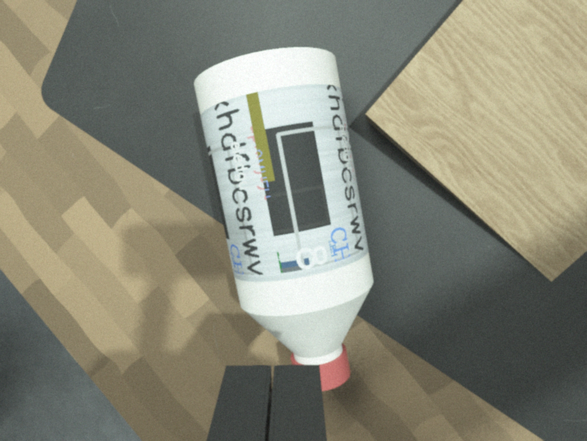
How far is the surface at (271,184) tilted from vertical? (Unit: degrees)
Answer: Approx. 89 deg.
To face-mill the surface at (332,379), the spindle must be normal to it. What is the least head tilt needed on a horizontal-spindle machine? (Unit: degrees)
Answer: Approx. 61 deg.
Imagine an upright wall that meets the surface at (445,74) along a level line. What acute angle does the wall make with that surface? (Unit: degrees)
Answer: Approx. 80 deg.
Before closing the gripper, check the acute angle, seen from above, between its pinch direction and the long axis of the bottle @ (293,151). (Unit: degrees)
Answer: Approx. 80 deg.
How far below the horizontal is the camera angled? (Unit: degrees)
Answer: Approx. 77 deg.
